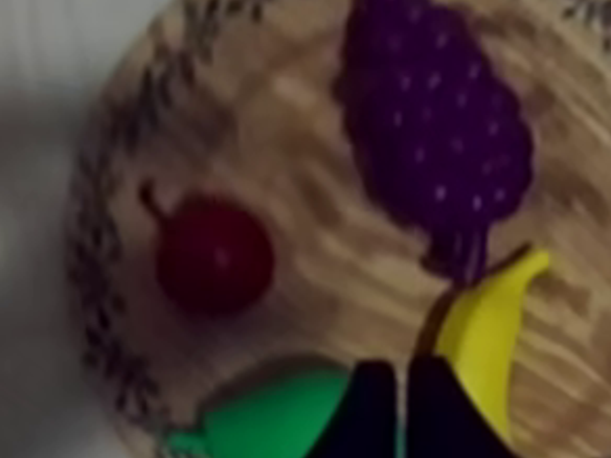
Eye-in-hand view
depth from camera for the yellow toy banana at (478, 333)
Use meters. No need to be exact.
0.34
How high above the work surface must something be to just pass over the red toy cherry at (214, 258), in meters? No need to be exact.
0.04
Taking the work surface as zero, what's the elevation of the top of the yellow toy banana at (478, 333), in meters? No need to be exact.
0.04
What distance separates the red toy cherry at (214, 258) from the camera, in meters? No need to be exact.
0.32
